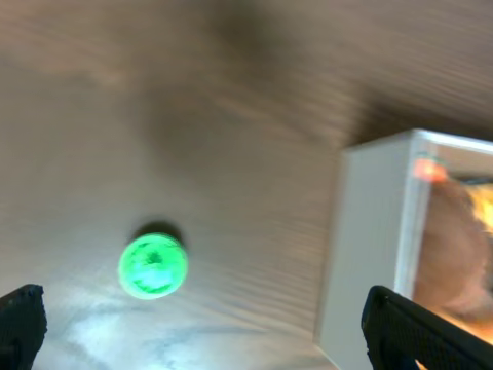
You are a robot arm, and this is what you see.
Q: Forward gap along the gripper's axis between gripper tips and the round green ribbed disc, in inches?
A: 5.7 inches.
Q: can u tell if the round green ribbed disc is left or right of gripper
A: Left.
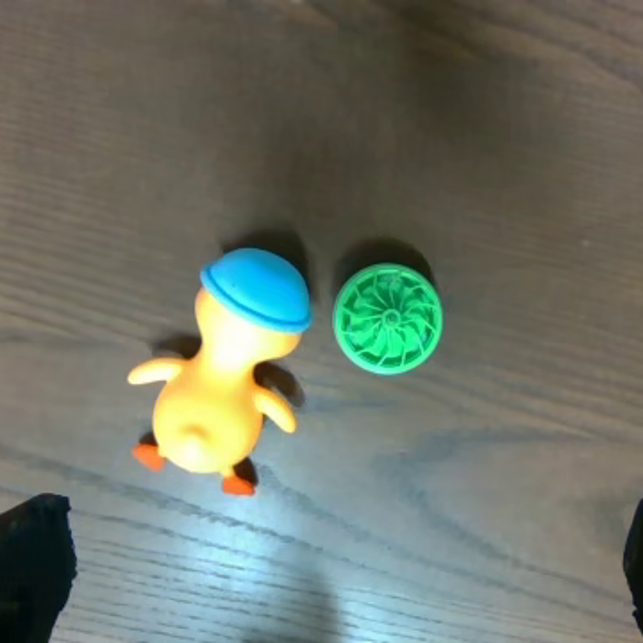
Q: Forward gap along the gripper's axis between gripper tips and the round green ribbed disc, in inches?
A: 6.9 inches.
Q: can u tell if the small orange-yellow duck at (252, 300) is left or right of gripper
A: Left.
